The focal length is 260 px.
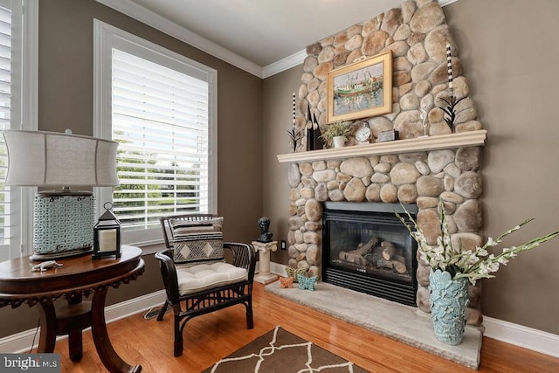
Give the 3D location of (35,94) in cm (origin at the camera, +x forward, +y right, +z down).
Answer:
(200, -186, -70)

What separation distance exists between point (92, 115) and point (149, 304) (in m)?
1.88

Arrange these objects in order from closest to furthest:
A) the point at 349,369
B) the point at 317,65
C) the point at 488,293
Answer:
1. the point at 349,369
2. the point at 488,293
3. the point at 317,65

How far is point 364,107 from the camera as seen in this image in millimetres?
2818

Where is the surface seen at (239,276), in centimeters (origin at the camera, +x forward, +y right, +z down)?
(223, -34, 76)

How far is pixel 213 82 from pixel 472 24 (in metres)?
2.69

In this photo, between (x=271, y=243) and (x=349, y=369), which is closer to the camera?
(x=349, y=369)

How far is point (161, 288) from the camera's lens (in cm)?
277

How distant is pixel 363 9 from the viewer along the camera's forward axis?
2627 mm

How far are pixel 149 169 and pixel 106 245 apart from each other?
1226mm

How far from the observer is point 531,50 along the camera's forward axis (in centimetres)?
201

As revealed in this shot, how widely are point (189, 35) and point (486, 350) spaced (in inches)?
159

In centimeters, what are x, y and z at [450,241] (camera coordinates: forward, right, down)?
(200, 130, 42)

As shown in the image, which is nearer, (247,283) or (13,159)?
(13,159)

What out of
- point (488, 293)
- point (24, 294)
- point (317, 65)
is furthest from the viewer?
point (317, 65)

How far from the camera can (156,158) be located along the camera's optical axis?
271 centimetres

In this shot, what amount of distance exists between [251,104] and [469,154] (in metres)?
2.71

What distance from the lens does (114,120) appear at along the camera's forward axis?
7.97 feet

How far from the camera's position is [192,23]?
2.81m

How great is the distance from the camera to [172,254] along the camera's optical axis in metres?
2.34

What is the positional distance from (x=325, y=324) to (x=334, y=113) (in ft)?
7.25

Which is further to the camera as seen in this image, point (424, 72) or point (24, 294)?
point (424, 72)

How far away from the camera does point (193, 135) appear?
307 cm
